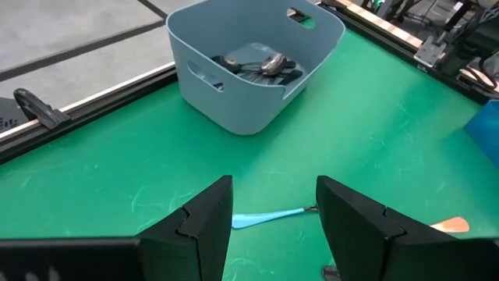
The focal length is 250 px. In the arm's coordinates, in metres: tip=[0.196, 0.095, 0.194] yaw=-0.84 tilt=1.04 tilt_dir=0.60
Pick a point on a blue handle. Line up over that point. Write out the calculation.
Blue handle: at (268, 217)
Spot straight below the gripper: (220, 277)
Error right in the picture ≈ 0.054 m
Error up in the picture ≈ 0.069 m
Picture right, in the arm's axes = (cos(yaw), sin(yaw)) = (cos(-0.84), sin(-0.84)) = (0.667, -0.745)
Picture up, in the arm's axes = (-sin(yaw), cos(yaw)) = (0.745, 0.667)
Move = error right · picture right + error up · picture up = 0.054 · (0.667, -0.745) + 0.069 · (0.745, 0.667) = (0.087, 0.006) m
Goal = tip + move = (0.196, 0.095) + (0.087, 0.006) = (0.283, 0.101) m
Distance to move = √(0.087² + 0.006²) = 0.087 m
Lined up before the move (within 0.02 m)? 0.087 ≥ 0.02, so no
